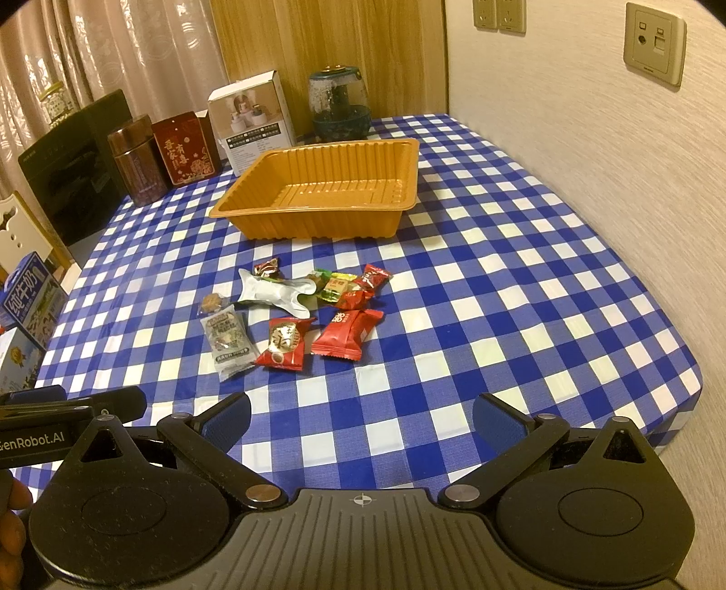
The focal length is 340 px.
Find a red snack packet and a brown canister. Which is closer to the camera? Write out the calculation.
Red snack packet: at (286, 347), depth ~ 31.2 cm
Brown canister: at (137, 156), depth ~ 55.3 cm
Depths: 31.2 < 55.3
Closer: red snack packet
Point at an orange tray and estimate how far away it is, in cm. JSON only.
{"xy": [349, 189], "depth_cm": 53.2}
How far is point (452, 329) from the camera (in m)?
0.327
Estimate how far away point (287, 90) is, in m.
0.639
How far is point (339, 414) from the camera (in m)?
0.283
